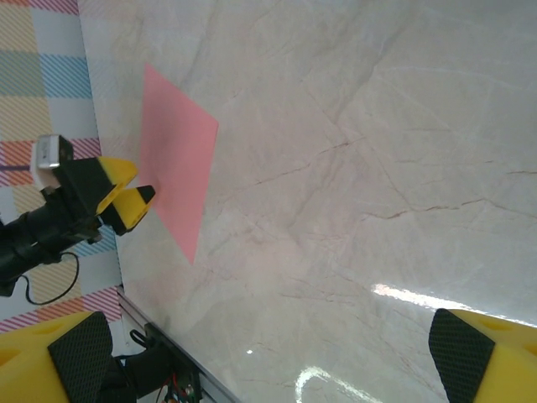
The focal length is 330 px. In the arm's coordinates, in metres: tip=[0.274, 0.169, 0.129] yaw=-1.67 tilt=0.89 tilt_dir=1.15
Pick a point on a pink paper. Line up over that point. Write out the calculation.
Pink paper: pixel (178, 129)
Spot straight below the gripper: (448, 237)
Error right in the picture ≈ -0.308 m
Error up in the picture ≈ 0.060 m
Picture right, in the arm's axes = (cos(yaw), sin(yaw)) = (cos(-1.67), sin(-1.67)) = (-0.099, -0.995)
Picture up, in the arm's axes = (-sin(yaw), cos(yaw)) = (0.995, -0.099)
Move = error right · picture right + error up · picture up = -0.308 · (-0.099, -0.995) + 0.060 · (0.995, -0.099) = (0.090, 0.301) m
Goal = tip + move = (0.274, 0.169) + (0.090, 0.301) = (0.364, 0.470) m
Length of the move = √(0.090² + 0.301²) = 0.314 m
Lined up before moving (within 0.02 m)? 0.314 ≥ 0.02, so no
